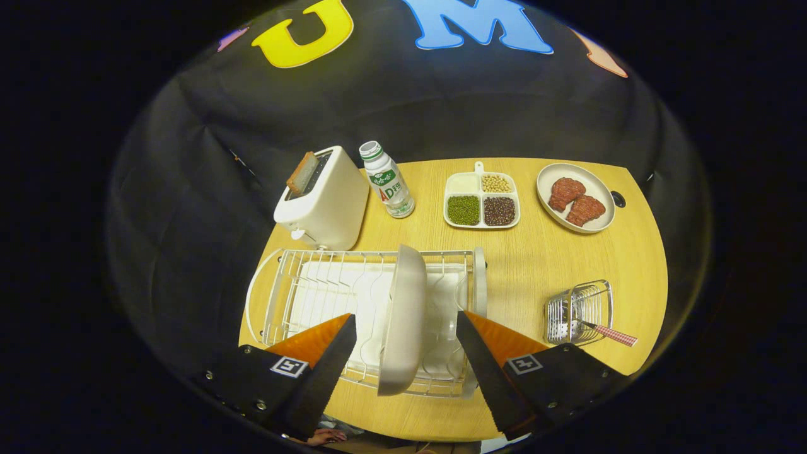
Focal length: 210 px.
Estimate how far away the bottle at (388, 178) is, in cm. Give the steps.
True size ~ 5.9 cm
Edges: (371, 187), (400, 172)
Size in the image = sqrt((400 - 371)**2 + (187 - 172)**2) = 33 px
Depth = focal length * true size / size in the image = 210 * 5.9 / 33 = 37.5 cm
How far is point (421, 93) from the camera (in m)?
0.39
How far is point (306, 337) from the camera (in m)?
0.10
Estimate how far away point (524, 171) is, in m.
0.45
